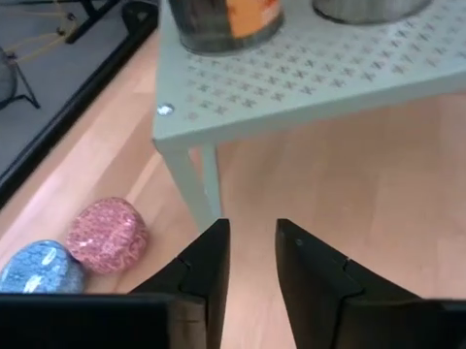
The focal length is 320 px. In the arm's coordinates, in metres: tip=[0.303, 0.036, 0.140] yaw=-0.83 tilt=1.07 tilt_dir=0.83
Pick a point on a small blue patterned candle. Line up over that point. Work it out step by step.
Small blue patterned candle: at (41, 270)
Going straight down, the gripper lands at: (273, 339)
Offset right in the picture ≈ -0.178 m
Offset up in the picture ≈ 0.050 m
Picture right, in the arm's axes = (cos(yaw), sin(yaw)) = (cos(-0.83), sin(-0.83)) = (0.675, -0.738)
Picture up, in the arm's axes = (-sin(yaw), cos(yaw)) = (0.738, 0.675)
Move = offset right × picture right + offset up × picture up = -0.178 × (0.675, -0.738) + 0.050 × (0.738, 0.675) = (-0.083, 0.165) m
Goal = tip + move = (0.303, 0.036) + (-0.083, 0.165) = (0.220, 0.201) m
Distance to move = √((-0.083)² + 0.165²) = 0.185 m
Lined up to begin with (within 0.02 m)? 0.185 ≥ 0.02, so no
